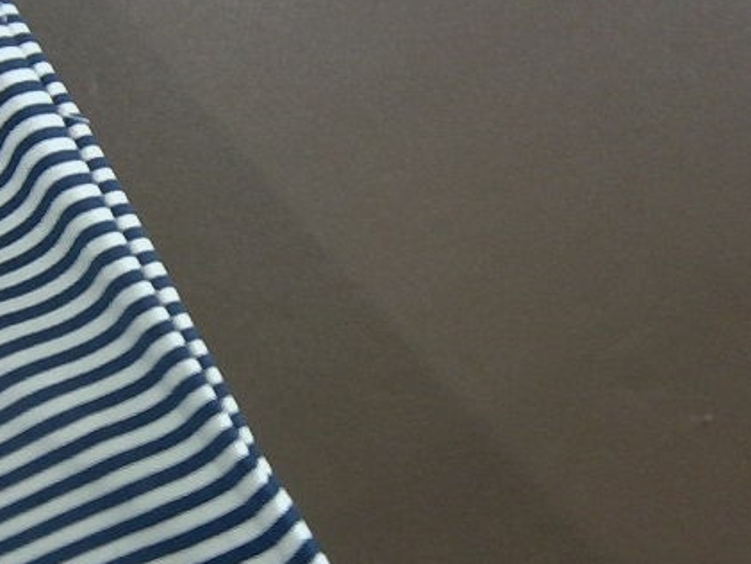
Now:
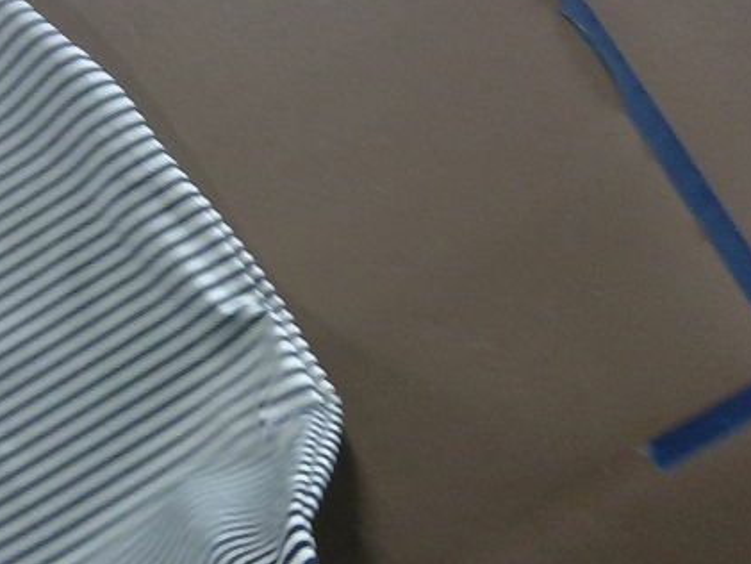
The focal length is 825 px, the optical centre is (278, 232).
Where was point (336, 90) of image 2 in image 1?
[479, 63]
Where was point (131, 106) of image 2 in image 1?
moved
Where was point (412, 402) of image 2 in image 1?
[615, 503]
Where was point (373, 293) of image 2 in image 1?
[549, 345]
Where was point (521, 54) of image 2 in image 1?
[729, 16]
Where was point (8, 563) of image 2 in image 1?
out of view
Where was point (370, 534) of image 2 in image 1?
out of view
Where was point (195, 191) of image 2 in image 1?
moved
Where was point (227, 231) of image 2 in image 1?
moved
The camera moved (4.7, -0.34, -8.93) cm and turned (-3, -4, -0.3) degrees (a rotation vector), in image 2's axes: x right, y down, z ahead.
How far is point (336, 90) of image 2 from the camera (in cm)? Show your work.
Same point in image 1: (479, 63)
Lens distortion: small
Corrected for the turn = (479, 63) rotated by (3, 4, 0.3) degrees = (545, 15)
Disparity in x = 545 - 336 = 209 px
Pixels from centre = 545 - 278 = 267 px
Depth = (focal length * move right - pixels from centre * move ahead) / disparity = (825 * 4.7 - 267 * (-8.93)) / 209 = (3877.5 - (-2384.31)) / 209 = 6261.81 / 209 = 30.0 cm
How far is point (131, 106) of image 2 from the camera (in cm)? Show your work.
Same point in image 1: it moved, so can't triangulate
Depth by eye: about 28.9 cm
